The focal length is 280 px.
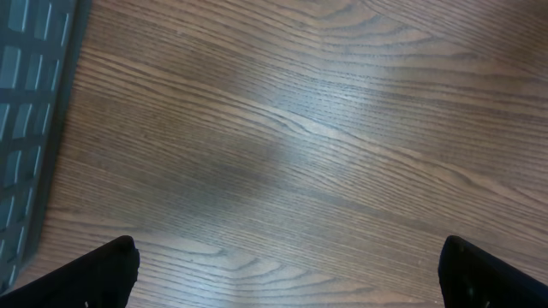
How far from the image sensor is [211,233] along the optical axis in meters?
0.300

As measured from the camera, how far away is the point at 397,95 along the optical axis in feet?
0.963

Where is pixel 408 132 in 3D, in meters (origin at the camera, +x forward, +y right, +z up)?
(0.300, 0.143, 0.025)

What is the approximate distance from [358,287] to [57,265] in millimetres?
332

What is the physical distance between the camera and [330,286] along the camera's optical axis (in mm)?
320

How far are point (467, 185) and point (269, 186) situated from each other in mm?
228

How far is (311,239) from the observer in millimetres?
310

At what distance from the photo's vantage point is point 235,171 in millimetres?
292

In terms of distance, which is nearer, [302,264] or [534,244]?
[302,264]

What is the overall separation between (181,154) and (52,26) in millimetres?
141

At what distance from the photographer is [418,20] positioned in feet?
0.932

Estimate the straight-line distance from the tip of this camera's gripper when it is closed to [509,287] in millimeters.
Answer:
63

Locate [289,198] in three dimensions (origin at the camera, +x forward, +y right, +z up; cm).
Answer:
(30.1, 1.5, -4.6)

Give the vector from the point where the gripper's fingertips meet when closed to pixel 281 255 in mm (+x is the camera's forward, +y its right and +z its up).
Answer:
(215, 7, -78)

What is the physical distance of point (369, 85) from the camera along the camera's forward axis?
0.290 m

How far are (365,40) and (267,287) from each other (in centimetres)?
28.8

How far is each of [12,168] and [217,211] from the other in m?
0.169

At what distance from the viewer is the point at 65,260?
29.3cm

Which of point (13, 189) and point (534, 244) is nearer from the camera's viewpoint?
point (13, 189)

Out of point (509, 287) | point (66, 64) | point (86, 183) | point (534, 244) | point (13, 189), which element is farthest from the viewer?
point (534, 244)

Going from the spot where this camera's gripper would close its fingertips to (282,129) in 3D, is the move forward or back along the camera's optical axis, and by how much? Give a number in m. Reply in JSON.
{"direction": "forward", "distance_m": 0.194}

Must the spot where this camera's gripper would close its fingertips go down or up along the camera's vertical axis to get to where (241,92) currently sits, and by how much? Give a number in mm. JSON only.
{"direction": "up", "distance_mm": 96}

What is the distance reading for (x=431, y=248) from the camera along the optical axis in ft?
0.294

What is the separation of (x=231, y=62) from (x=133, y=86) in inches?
3.91

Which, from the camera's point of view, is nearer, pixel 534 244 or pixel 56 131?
pixel 56 131

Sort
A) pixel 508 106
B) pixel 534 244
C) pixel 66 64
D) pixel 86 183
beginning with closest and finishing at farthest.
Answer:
pixel 66 64
pixel 86 183
pixel 508 106
pixel 534 244

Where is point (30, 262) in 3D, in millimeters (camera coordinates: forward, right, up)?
(288, -257, -112)
